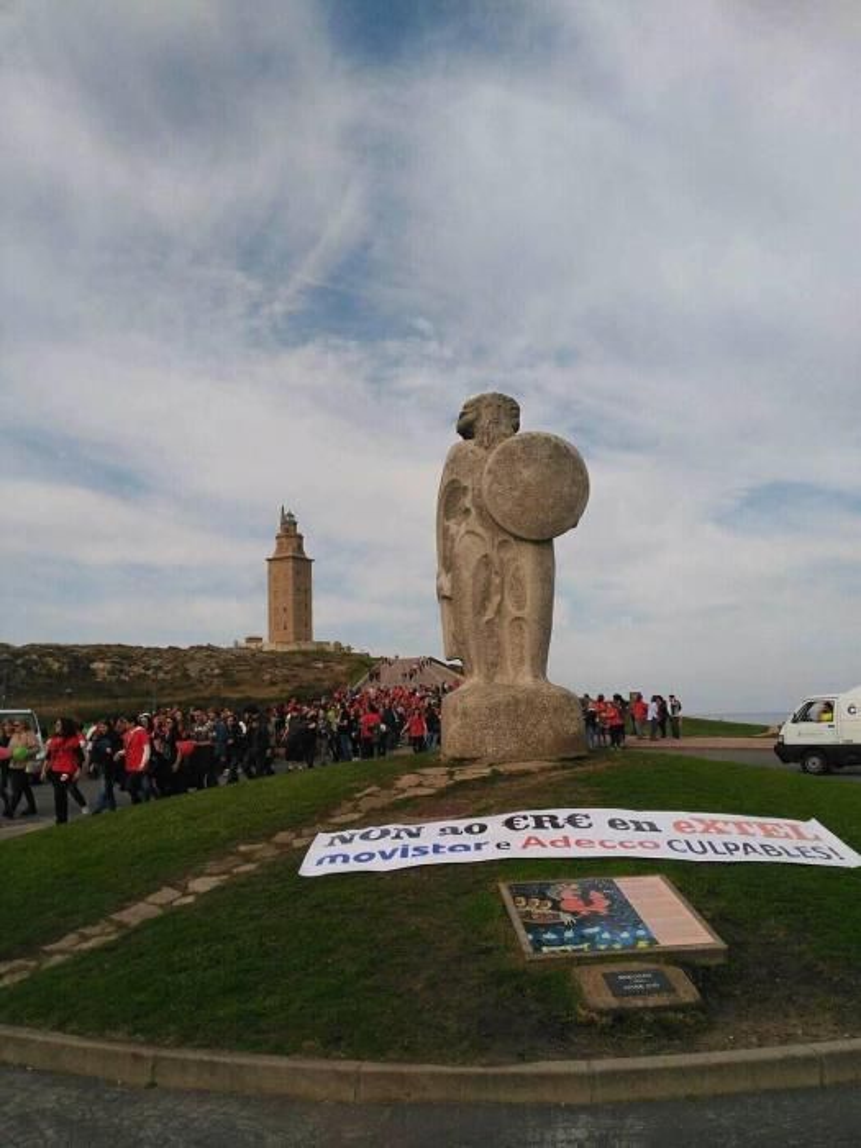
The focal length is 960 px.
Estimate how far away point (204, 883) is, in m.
8.203
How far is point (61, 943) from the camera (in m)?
7.336
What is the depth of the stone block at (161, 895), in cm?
803.9
